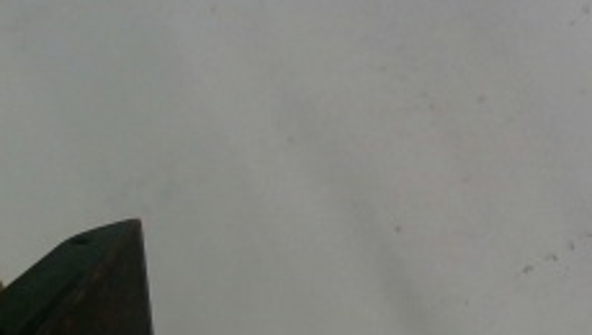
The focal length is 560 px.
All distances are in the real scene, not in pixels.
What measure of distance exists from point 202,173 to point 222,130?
0.02 metres

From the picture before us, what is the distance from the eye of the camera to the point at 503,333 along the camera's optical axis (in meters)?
0.23

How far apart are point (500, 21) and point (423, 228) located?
93mm

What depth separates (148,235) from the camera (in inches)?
9.61

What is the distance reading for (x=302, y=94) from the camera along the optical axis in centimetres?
24.1

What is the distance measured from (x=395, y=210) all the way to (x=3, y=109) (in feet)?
0.57

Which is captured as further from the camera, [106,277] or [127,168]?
[127,168]

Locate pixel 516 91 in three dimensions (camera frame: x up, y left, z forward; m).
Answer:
(0.032, -0.093, 0.232)

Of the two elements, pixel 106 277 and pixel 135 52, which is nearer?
pixel 106 277

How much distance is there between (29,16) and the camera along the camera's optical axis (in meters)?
0.26

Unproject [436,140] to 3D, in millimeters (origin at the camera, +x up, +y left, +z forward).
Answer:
(11, -59, 234)

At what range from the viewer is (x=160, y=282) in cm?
24.2

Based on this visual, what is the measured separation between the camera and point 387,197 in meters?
0.23

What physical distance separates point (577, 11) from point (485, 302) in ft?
0.42

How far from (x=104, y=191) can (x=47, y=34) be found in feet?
0.24

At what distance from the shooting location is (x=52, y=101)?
253 millimetres

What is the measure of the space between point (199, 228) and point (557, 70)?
6.50 inches

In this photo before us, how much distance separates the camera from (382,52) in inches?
9.42

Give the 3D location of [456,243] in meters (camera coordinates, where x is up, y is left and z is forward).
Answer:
(-0.032, -0.068, 0.230)

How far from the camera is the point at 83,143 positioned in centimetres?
25.0

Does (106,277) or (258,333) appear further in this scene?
(258,333)
